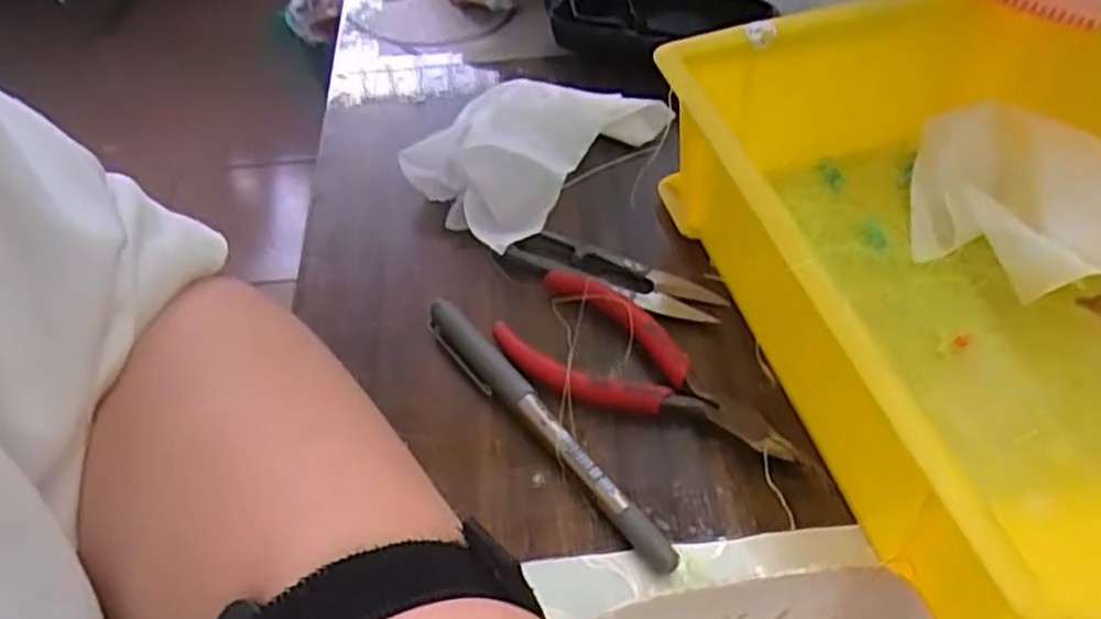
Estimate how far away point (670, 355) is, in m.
0.299
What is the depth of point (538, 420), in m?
0.290
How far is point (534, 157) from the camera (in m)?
0.360
